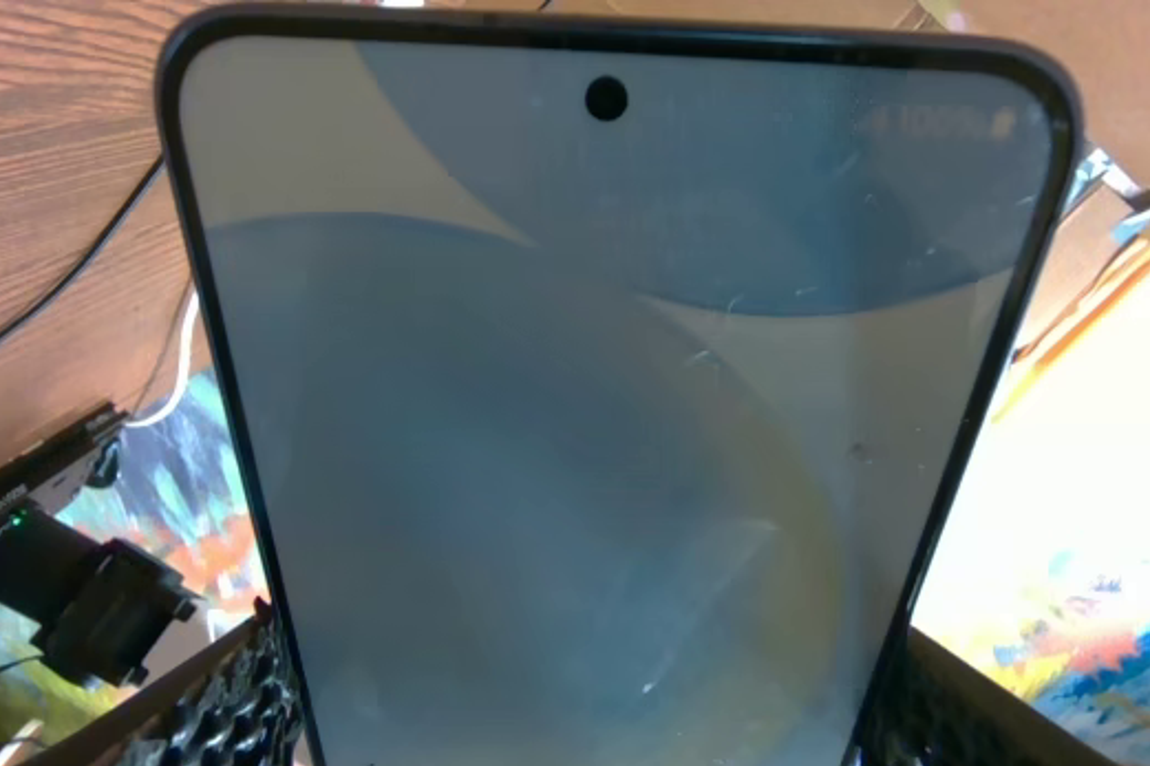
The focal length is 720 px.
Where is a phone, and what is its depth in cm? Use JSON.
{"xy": [616, 261], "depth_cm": 6.8}
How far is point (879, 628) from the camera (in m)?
0.085
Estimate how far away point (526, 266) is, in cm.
6.9
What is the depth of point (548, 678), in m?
0.094
